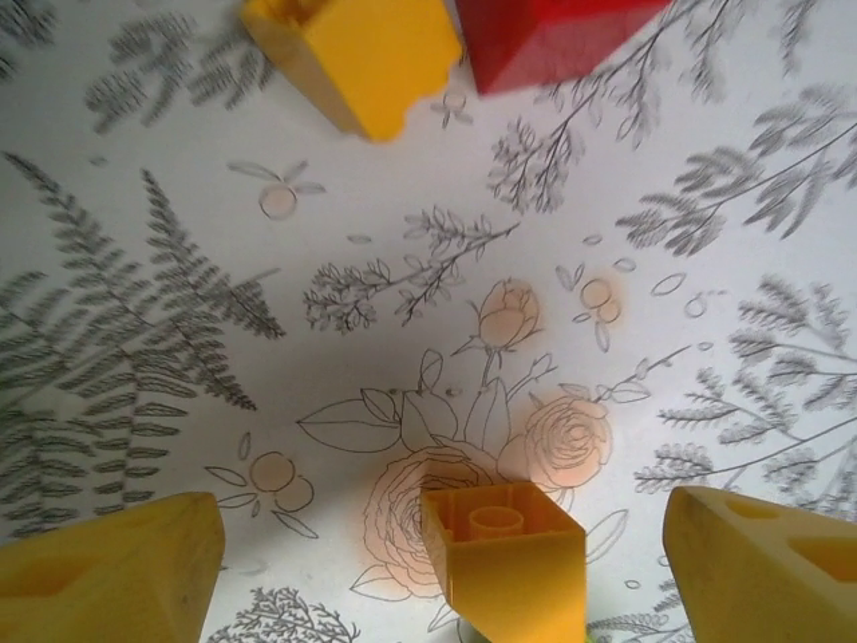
1. With y measured upward from the image's bottom edge, is the y of the red brick at pixel x=549, y=34 less than the y of the small orange-yellow plastic brick at pixel x=502, y=556?
(A) no
(B) yes
(A)
2. If you pan a magnifier downward starting at the photo's top edge, which of the red brick at pixel x=549, y=34 or the small orange-yellow plastic brick at pixel x=502, y=556 does it pass over first?
(A) the small orange-yellow plastic brick
(B) the red brick
(B)
